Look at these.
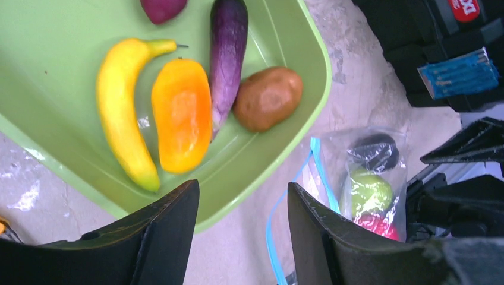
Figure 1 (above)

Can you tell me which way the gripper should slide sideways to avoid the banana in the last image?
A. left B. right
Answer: B
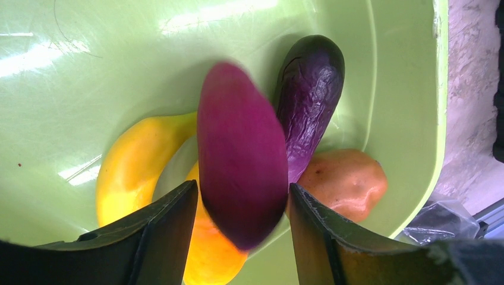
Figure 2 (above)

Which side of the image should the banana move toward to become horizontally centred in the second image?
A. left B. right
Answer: B
